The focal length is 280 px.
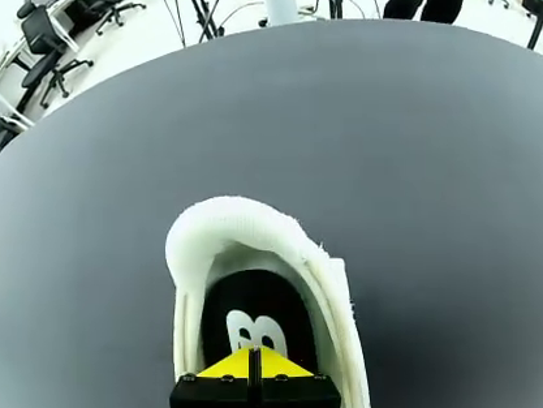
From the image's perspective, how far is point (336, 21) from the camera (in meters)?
0.31

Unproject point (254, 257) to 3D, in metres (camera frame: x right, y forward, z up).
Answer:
(-0.006, 0.103, -0.020)

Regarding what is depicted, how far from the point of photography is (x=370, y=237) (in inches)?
7.43

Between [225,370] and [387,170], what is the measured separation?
18.8 centimetres

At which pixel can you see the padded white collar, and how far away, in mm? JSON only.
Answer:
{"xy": [235, 217], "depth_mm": 84}

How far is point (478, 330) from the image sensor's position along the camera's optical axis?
144 mm

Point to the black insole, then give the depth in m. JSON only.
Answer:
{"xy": [255, 306], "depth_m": 0.113}

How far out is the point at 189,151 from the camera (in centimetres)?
25.1

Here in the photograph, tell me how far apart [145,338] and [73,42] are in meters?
3.85

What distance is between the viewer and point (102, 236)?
0.764 ft

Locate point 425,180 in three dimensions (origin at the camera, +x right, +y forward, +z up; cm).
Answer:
(12.5, 20.0, 2.3)

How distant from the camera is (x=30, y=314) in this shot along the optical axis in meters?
0.21

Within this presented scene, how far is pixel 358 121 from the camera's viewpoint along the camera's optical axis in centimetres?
23.3

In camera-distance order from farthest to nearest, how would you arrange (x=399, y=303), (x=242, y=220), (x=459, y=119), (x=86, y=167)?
(x=86, y=167) → (x=459, y=119) → (x=399, y=303) → (x=242, y=220)

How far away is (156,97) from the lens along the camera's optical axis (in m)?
0.30

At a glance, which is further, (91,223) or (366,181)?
(91,223)

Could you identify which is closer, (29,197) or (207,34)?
(29,197)

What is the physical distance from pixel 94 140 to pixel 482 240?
431mm

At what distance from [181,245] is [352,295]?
129mm
